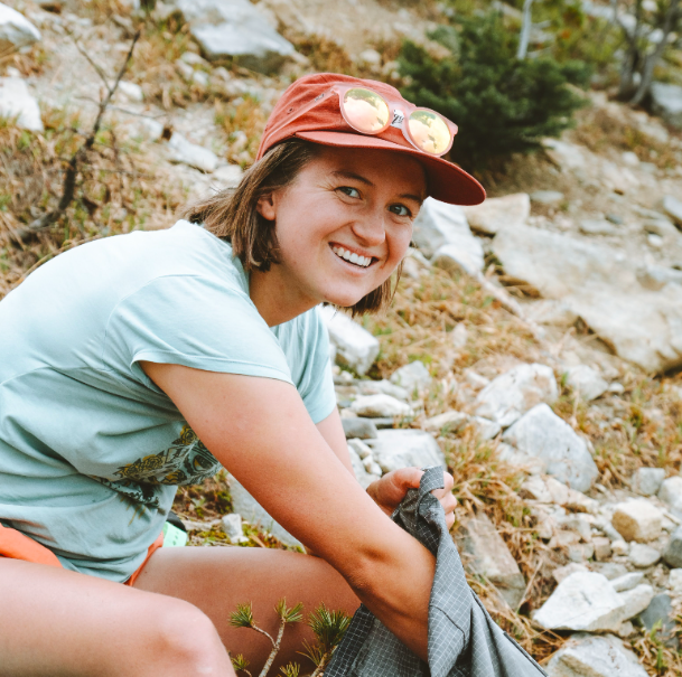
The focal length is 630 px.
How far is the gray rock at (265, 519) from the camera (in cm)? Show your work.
Endpoints: (227, 474), (302, 548)
Physical size ~ 44.2 cm
Size in the image = sqrt((302 - 227)**2 + (548 - 474)**2) = 105 px
Distance from the camera = focal length * physical size / size in the image = 630 * 44.2 / 105 = 265.2 cm
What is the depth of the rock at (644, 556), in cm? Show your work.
Endpoints: (628, 555), (660, 555)
Physical size ~ 15.1 cm
Size in the image = 660 - 628 = 32 px
Distance from the camera = focal length * physical size / size in the image = 630 * 15.1 / 32 = 297.3 cm
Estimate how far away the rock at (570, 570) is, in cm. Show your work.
Endpoints: (553, 577), (583, 564)
Physical size ~ 14.4 cm
Size in the image = sqrt((583 - 553)**2 + (577 - 564)**2) = 33 px
Distance from the camera = focal length * physical size / size in the image = 630 * 14.4 / 33 = 274.9 cm
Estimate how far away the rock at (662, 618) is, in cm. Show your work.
Endpoints: (661, 593), (670, 646)
Physical size ~ 21.9 cm
Size in the image = sqrt((670 - 661)**2 + (646 - 593)**2) = 54 px
Distance from the camera = focal length * physical size / size in the image = 630 * 21.9 / 54 = 255.5 cm
